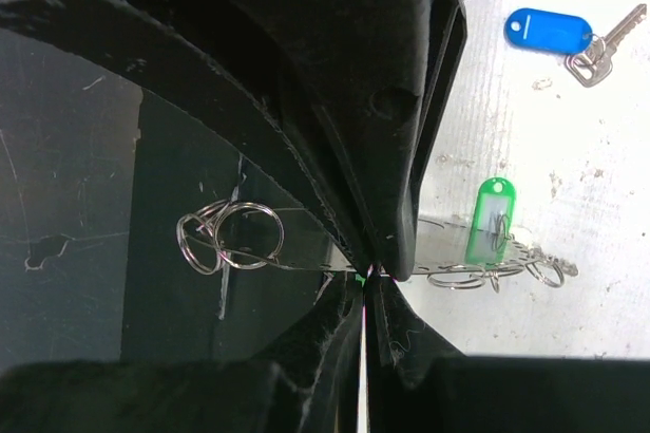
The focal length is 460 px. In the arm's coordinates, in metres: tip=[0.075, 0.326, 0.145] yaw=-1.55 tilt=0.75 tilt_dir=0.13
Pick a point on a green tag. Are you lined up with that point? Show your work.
Green tag: at (495, 204)
Going straight down, the gripper lands at: (389, 226)
Error right in the picture ≈ 0.064 m
Error up in the picture ≈ 0.016 m
Picture right, in the arm's axes = (cos(yaw), sin(yaw)) = (cos(-1.55), sin(-1.55)) = (0.021, -1.000)
Picture up, in the arm's axes = (-sin(yaw), cos(yaw)) = (1.000, 0.021)
Move = error right · picture right + error up · picture up = 0.064 · (0.021, -1.000) + 0.016 · (1.000, 0.021) = (0.017, -0.064) m
Target = tip + move = (0.075, 0.326) + (0.017, -0.064) = (0.092, 0.262) m
Length of the move = √(0.017² + (-0.064)²) = 0.066 m
Lined up (within 0.02 m)? 0.066 ≥ 0.02, so no
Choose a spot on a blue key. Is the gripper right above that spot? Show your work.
Blue key: at (548, 31)
Going straight down, the gripper lands at: (389, 226)
Error right in the picture ≈ 0.090 m
Error up in the picture ≈ 0.115 m
Picture right, in the arm's axes = (cos(yaw), sin(yaw)) = (cos(-1.55), sin(-1.55)) = (0.021, -1.000)
Picture up, in the arm's axes = (-sin(yaw), cos(yaw)) = (1.000, 0.021)
Move = error right · picture right + error up · picture up = 0.090 · (0.021, -1.000) + 0.115 · (1.000, 0.021) = (0.117, -0.088) m
Target = tip + move = (0.075, 0.326) + (0.117, -0.088) = (0.192, 0.238) m
Length of the move = √(0.117² + (-0.088)²) = 0.146 m
Lined up (within 0.02 m)? 0.146 ≥ 0.02, so no
